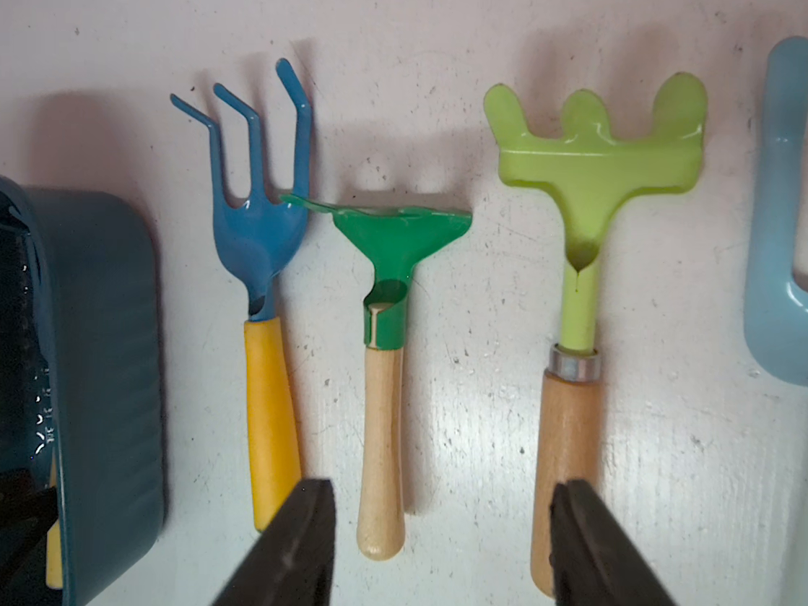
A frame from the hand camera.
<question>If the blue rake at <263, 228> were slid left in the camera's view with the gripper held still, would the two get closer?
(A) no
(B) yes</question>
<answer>(A) no</answer>
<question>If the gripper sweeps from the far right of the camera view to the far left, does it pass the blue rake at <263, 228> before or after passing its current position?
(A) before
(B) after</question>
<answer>(B) after</answer>
